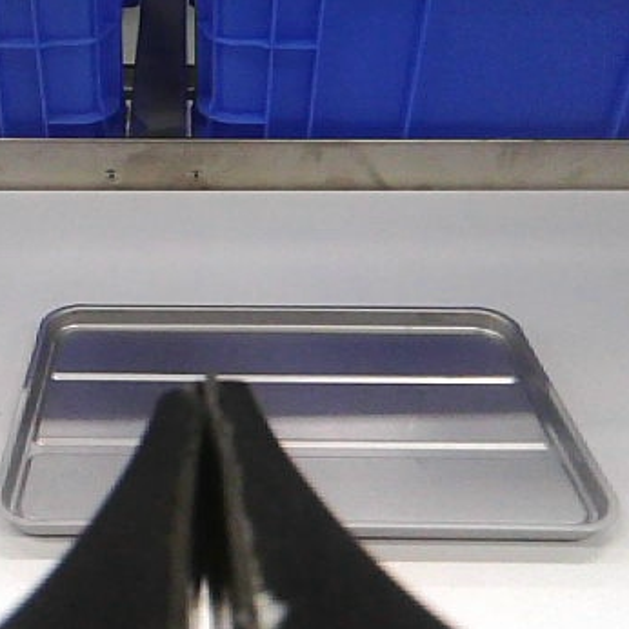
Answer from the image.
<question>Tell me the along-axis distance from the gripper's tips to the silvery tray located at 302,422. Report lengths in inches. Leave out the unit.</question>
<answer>8.8</answer>
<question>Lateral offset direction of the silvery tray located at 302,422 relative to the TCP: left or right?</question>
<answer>right</answer>
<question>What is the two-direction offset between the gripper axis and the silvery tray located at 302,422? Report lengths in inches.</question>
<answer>1.8 to the right / 5.7 down</answer>
